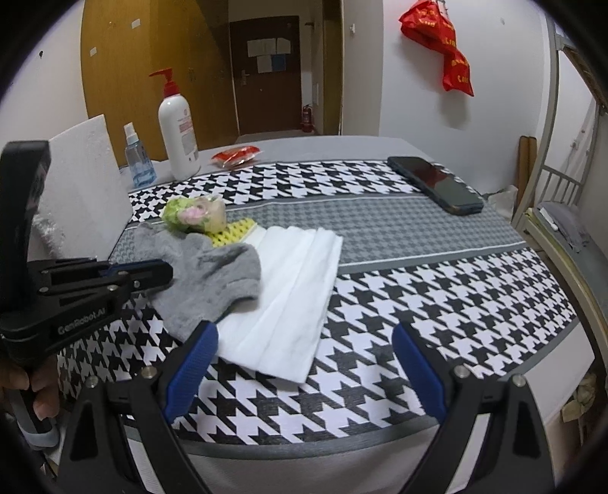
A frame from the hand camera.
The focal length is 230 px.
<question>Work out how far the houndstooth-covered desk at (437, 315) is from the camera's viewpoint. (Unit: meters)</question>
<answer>Its depth is about 0.147m.</answer>
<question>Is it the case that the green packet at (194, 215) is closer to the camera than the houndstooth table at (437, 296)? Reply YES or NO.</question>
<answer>NO.</answer>
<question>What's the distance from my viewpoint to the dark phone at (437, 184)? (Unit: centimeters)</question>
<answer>It's 27.4cm away.</answer>
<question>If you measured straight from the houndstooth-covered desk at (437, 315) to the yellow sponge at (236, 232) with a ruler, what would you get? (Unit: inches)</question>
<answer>Around 7.2in, point to point.</answer>
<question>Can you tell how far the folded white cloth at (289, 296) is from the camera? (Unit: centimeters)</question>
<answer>About 14.0cm.</answer>
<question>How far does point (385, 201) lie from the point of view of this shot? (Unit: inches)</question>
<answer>Point (385, 201) sits about 10.3in away.</answer>
